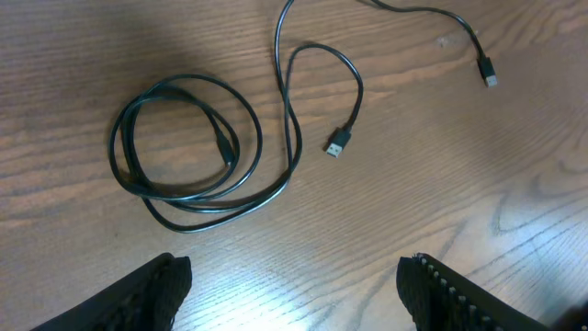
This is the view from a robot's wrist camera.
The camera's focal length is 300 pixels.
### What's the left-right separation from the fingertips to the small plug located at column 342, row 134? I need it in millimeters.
49 to the right

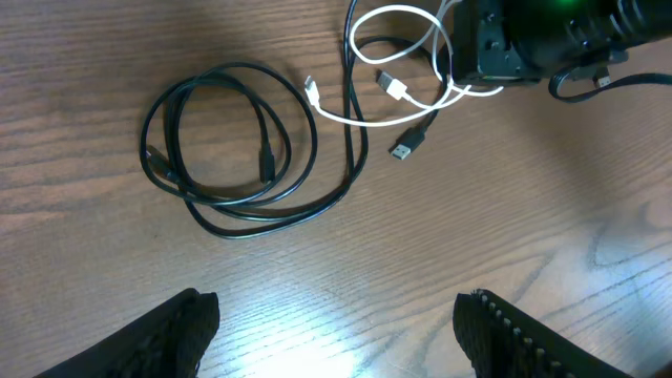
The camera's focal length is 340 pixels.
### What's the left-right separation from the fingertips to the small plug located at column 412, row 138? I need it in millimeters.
67 to the right

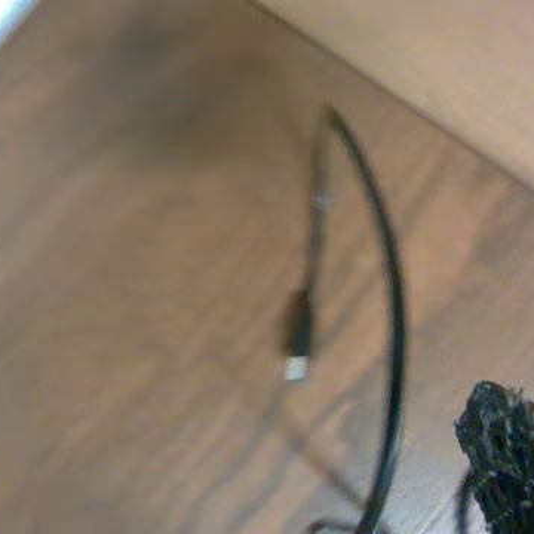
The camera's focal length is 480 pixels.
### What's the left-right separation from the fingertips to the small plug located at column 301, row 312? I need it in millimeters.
52 to the right

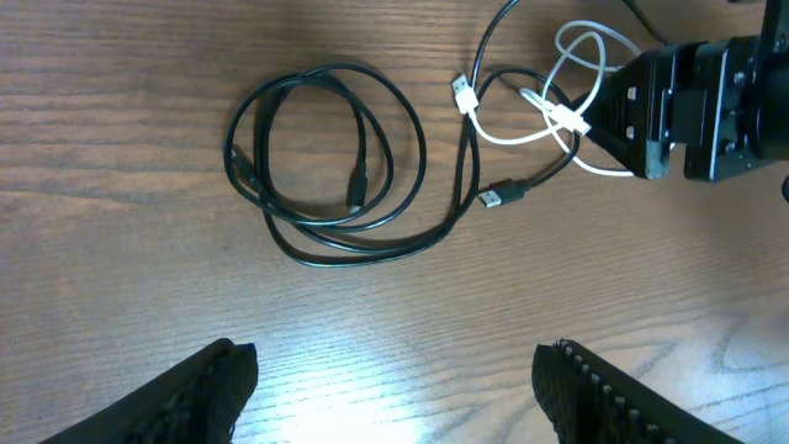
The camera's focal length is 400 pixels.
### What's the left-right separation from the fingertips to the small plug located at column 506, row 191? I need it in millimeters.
82 to the right

